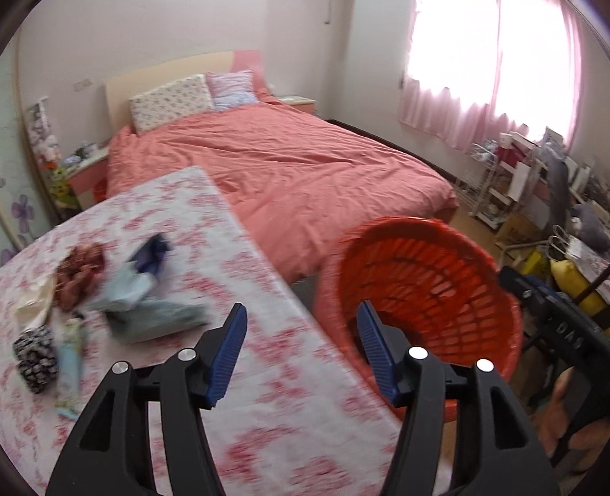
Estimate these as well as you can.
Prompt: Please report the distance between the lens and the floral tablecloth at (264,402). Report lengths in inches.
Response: I'd say 6 inches.

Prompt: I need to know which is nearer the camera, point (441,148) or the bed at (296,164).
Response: The bed at (296,164).

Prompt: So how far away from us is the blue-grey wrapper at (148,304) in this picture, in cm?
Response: Around 17 centimeters.

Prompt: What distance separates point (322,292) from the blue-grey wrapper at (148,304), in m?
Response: approx 0.17 meters

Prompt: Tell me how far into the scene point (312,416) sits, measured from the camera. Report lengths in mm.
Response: That's 148 millimeters.

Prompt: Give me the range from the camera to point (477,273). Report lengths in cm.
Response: Approximately 30 centimeters.

